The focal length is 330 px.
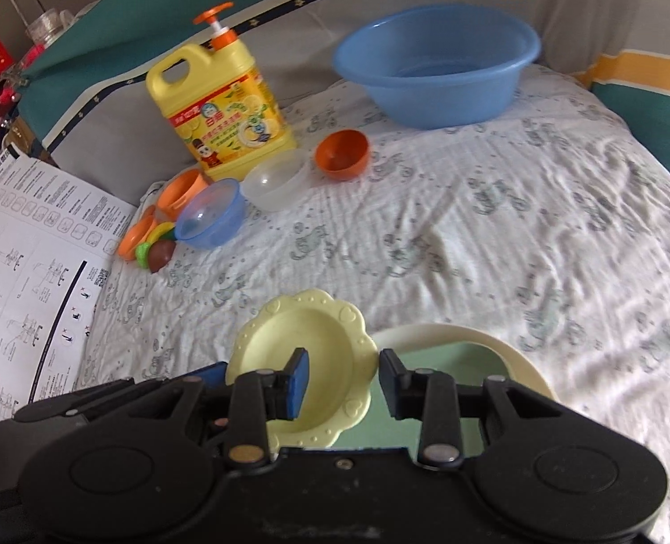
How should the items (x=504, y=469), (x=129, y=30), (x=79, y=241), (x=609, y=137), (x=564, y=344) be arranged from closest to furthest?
1. (x=504, y=469)
2. (x=564, y=344)
3. (x=609, y=137)
4. (x=129, y=30)
5. (x=79, y=241)

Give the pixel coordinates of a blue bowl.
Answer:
[210,214]

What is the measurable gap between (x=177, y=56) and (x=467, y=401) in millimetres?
481

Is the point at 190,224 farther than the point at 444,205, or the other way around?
the point at 190,224

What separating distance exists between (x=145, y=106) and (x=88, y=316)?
42.1 centimetres

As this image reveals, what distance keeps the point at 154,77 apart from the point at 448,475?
0.518 meters

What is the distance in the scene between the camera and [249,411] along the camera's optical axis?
72 millimetres

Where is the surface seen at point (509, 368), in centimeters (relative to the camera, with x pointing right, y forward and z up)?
(10.9, 18.1, -6.0)

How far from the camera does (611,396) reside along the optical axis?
0.493 feet

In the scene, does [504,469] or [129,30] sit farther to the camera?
[129,30]

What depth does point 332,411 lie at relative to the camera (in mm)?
144

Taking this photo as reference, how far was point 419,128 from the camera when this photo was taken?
38.1cm

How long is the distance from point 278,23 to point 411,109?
315 mm

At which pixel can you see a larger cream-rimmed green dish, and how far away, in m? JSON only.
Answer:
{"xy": [442, 335], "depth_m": 0.214}

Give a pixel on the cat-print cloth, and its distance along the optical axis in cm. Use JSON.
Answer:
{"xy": [509, 214], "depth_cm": 26.7}

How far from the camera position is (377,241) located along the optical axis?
312 mm

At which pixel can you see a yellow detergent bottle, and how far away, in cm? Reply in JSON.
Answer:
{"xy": [223, 112], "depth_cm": 39.3}

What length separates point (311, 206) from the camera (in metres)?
0.377

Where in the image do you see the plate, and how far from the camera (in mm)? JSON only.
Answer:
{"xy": [312, 339], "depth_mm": 173}

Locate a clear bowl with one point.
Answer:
(277, 185)

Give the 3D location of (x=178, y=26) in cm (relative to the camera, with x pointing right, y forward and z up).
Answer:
(-28.6, 42.7, 44.4)

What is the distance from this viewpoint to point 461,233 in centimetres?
27.7

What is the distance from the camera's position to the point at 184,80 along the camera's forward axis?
354 mm
